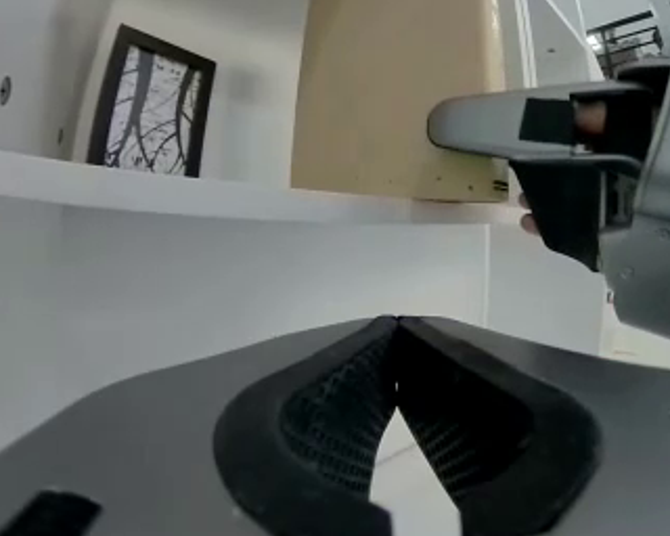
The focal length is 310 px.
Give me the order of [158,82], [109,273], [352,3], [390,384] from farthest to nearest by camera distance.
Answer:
[109,273]
[158,82]
[352,3]
[390,384]

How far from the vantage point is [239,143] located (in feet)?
1.15

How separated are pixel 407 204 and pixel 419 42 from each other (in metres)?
0.10

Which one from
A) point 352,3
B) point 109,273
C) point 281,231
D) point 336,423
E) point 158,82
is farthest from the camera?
point 281,231

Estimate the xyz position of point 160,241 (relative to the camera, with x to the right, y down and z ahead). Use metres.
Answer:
(-0.184, -0.019, 0.327)

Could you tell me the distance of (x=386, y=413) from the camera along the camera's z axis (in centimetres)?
11.6

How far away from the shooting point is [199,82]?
0.30m

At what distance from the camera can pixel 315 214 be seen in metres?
0.15

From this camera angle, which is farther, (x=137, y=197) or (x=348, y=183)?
(x=348, y=183)

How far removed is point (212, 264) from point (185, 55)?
0.23 metres

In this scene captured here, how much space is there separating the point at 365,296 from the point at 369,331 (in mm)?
368

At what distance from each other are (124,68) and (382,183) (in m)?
0.27

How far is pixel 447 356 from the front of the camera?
8.8cm

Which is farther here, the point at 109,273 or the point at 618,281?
the point at 109,273

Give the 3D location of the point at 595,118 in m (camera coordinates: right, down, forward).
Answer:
(0.106, -0.054, 0.091)

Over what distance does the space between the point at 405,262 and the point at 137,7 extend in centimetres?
50.1

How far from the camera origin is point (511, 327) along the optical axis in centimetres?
60.1

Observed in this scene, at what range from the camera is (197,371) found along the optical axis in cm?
8.5

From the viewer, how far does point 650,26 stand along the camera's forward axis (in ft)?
6.22

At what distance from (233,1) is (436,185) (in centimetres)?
35.9

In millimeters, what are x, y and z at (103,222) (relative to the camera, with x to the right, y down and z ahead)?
(-234, -30, 295)

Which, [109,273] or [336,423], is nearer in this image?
[336,423]

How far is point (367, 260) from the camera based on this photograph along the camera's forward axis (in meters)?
0.47
